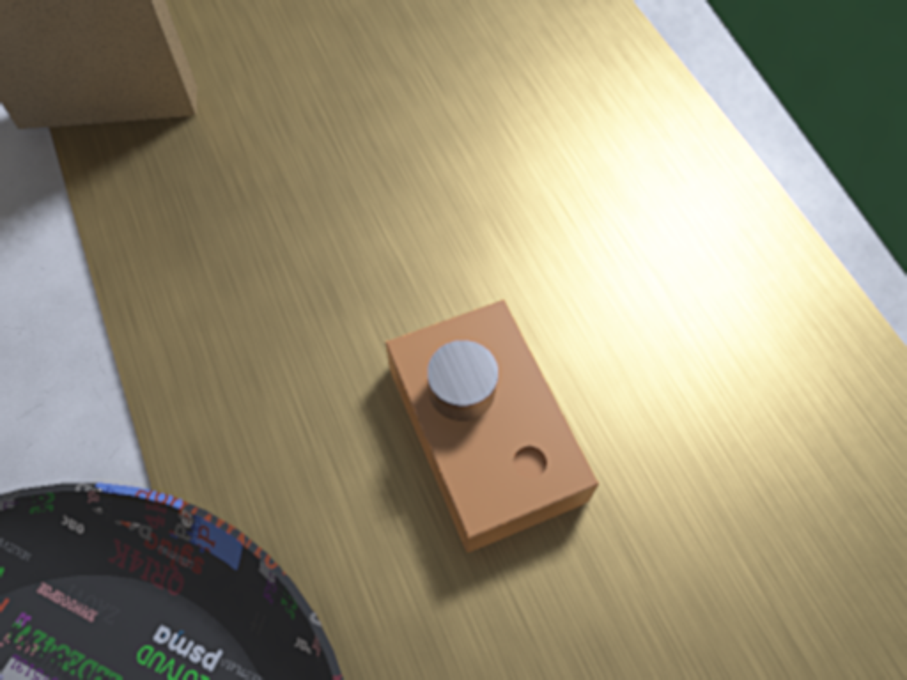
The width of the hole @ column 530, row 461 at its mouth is 0.012 meters.
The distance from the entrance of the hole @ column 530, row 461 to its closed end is 0.004 meters.
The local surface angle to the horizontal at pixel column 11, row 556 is 40 deg.
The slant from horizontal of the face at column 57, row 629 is 0 deg.
